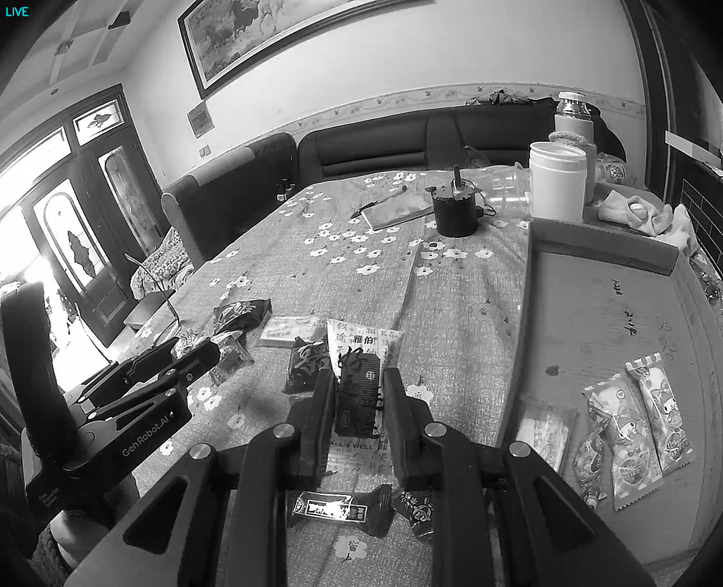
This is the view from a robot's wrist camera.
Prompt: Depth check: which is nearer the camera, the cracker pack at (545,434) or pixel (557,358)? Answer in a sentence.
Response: The cracker pack at (545,434) is nearer the lens.

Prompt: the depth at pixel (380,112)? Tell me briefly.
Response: Estimated at 1.365 m.

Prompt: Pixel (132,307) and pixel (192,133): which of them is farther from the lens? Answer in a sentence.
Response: Pixel (132,307) lies farther out.

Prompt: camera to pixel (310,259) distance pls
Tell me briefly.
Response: 0.387 m from the camera.

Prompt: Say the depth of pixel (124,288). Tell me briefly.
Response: Estimated at 2.213 m.

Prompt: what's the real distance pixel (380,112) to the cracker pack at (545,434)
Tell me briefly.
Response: Close to 1.738 m.

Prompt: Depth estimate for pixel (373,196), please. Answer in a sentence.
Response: I'd say 0.505 m.

